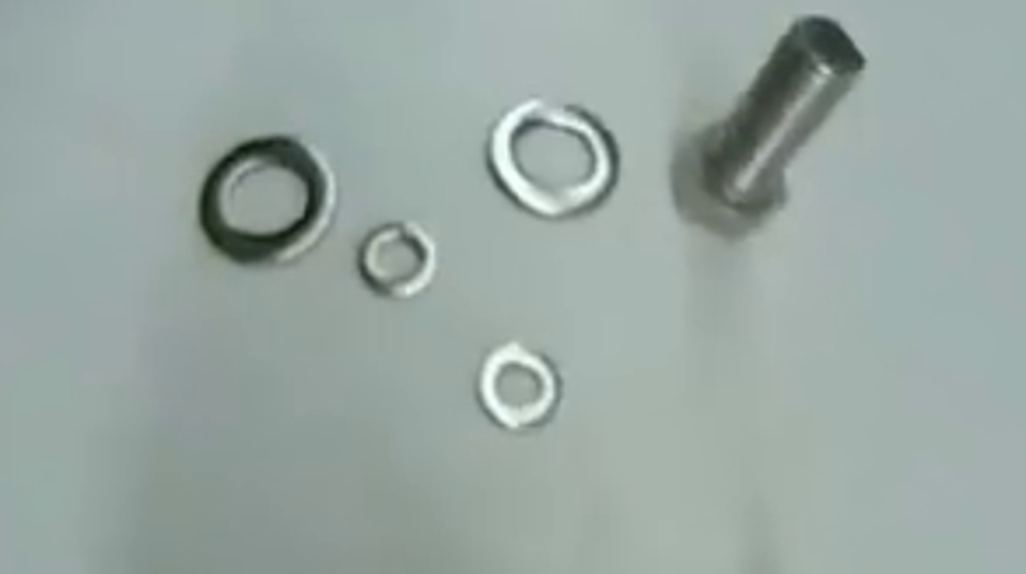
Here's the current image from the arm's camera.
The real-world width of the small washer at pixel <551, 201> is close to 3.5 centimetres.
